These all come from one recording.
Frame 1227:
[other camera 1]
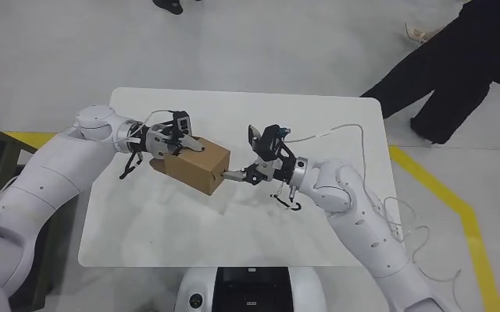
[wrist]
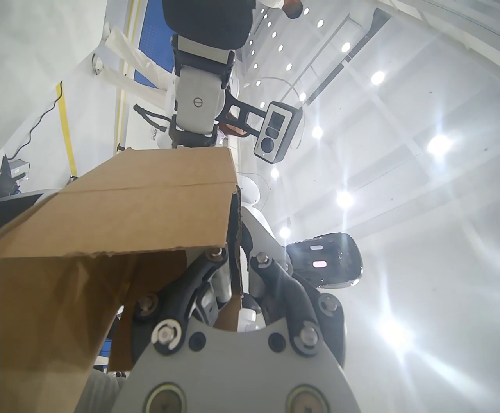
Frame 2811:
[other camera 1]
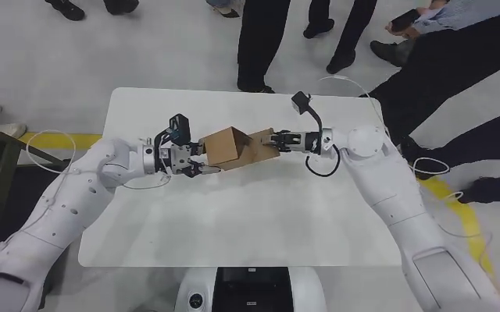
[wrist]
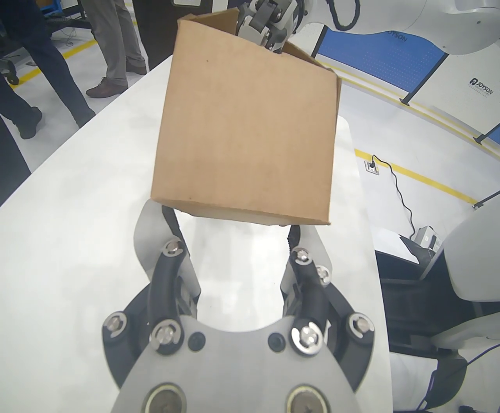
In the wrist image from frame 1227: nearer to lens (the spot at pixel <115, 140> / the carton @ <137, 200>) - the carton @ <137, 200>
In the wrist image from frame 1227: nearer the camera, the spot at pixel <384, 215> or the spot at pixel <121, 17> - the spot at pixel <121, 17>
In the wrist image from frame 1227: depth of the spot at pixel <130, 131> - 3.6 metres
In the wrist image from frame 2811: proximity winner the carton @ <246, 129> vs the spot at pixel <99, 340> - the carton @ <246, 129>
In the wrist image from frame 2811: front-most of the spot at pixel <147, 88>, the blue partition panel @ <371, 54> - the spot at pixel <147, 88>
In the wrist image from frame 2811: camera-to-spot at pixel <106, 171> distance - 0.3 metres
